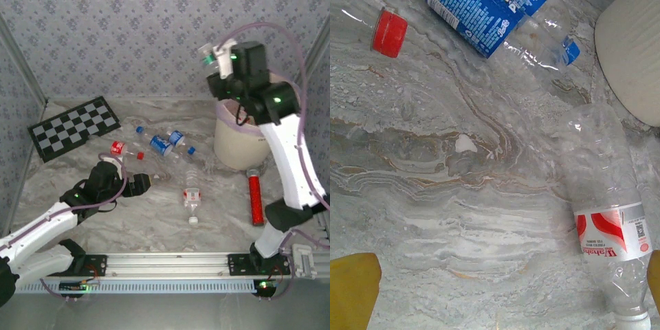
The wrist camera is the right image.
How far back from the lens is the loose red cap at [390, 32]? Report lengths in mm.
189 millimetres

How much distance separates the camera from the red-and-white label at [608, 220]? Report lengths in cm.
24.9 centimetres

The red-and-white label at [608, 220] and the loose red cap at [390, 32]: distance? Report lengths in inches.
9.3 inches

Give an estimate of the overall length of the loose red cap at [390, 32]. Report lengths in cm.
3.0 centimetres

